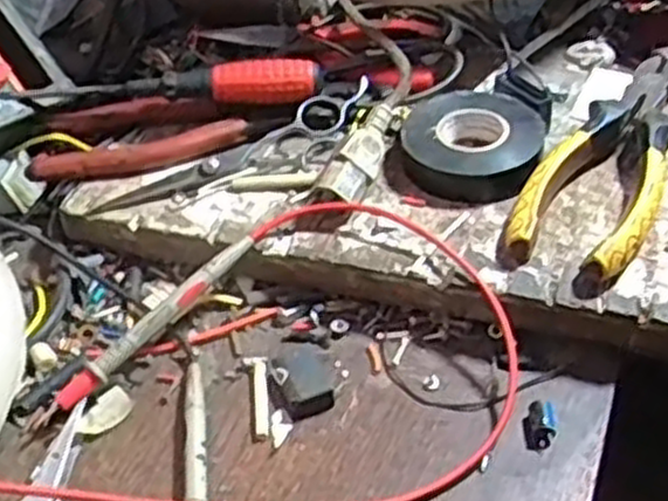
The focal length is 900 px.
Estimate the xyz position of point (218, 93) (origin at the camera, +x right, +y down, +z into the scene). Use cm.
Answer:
(-6.2, -8.4, 48.5)

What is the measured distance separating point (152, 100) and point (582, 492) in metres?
0.31

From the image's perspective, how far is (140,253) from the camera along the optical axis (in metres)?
0.47

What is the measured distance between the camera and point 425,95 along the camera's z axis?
1.626 ft

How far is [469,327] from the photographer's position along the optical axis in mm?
424

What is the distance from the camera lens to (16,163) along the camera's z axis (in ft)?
1.67

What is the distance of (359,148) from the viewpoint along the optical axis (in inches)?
17.80

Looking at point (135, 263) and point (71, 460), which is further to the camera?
point (135, 263)

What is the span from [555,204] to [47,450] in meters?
0.26

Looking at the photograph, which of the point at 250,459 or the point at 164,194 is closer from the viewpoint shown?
the point at 250,459

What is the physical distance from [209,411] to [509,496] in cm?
13.6

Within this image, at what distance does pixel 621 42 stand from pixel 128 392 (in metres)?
0.37

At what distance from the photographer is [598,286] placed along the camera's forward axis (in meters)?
0.40

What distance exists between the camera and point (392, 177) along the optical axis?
1.562 feet

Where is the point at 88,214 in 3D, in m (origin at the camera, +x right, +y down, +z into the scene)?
(-0.124, -0.018, 0.466)

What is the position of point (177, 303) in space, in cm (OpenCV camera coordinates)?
(-7.1, 2.4, 41.6)

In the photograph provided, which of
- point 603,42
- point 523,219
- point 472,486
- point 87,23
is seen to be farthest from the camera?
point 87,23

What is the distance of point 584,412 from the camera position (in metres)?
0.39

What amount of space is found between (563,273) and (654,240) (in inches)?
1.99

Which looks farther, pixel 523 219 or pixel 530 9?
pixel 530 9

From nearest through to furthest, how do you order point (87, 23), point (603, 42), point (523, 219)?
point (523, 219) < point (603, 42) < point (87, 23)

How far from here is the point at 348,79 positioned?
51.6 centimetres

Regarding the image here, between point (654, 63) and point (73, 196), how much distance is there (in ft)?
1.06
